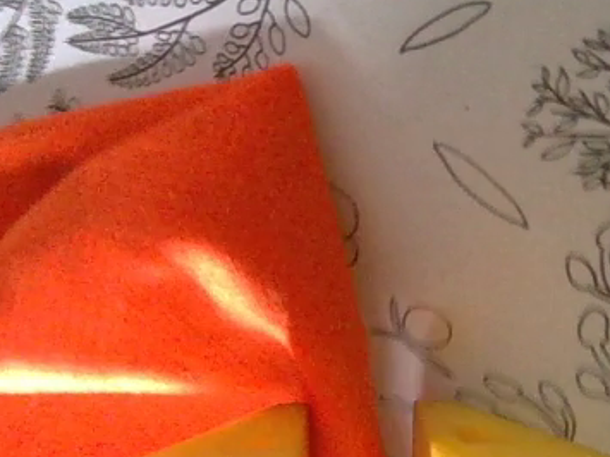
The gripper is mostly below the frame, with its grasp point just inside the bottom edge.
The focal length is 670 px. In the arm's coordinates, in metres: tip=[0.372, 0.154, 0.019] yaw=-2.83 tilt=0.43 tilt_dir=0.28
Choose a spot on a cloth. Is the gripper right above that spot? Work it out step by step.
Cloth: pixel (50, 299)
Spot straight below the gripper: (364, 435)
Gap right in the picture ≈ -0.048 m
Gap up in the picture ≈ 0.014 m
Picture right, in the arm's axes = (cos(yaw), sin(yaw)) = (cos(-2.83), sin(-2.83)) = (-0.952, -0.307)
Picture up, in the arm's axes = (-sin(yaw), cos(yaw)) = (0.307, -0.952)
Move = gap right × picture right + gap up × picture up = -0.048 × (-0.952, -0.307) + 0.014 × (0.307, -0.952) = (0.050, 0.001) m
Target = tip + move = (0.372, 0.154) + (0.050, 0.001) = (0.422, 0.155) m
Length of the move = √(0.050² + 0.001²) = 0.050 m
Lined up (within 0.02 m)? 0.050 ≥ 0.02, so no
